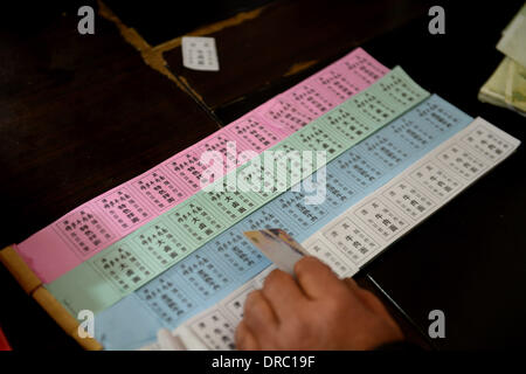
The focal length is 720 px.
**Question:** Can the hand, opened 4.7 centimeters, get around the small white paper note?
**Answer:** yes

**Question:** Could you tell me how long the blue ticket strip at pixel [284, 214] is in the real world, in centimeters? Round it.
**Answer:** about 27 centimeters

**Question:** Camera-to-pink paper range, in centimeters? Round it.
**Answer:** about 47 centimeters

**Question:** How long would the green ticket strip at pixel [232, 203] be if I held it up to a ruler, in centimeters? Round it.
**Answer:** about 26 centimeters

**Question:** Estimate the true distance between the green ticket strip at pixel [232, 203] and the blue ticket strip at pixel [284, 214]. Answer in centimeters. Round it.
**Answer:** about 3 centimeters

